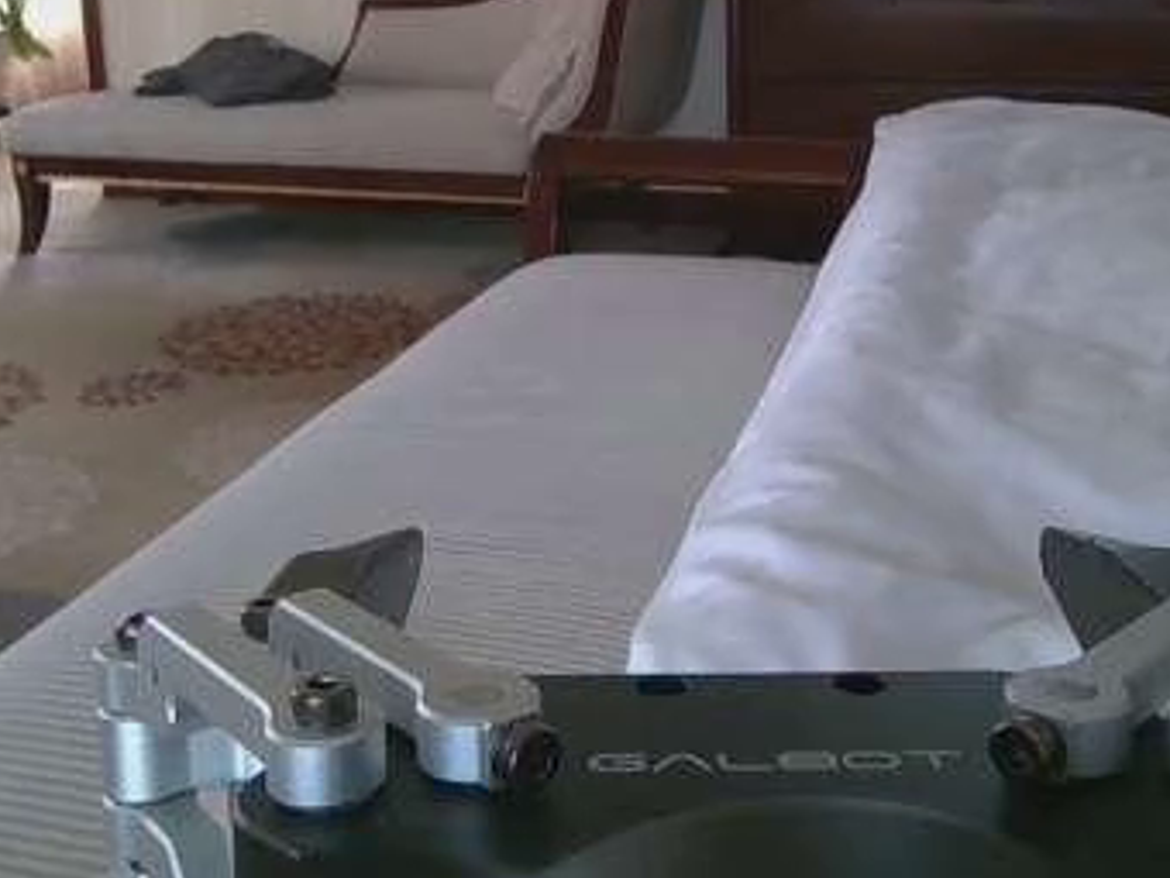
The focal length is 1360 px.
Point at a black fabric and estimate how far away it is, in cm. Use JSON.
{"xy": [246, 70], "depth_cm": 345.1}
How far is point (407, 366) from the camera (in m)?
1.354
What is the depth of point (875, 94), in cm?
307.0
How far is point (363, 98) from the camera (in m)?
3.483
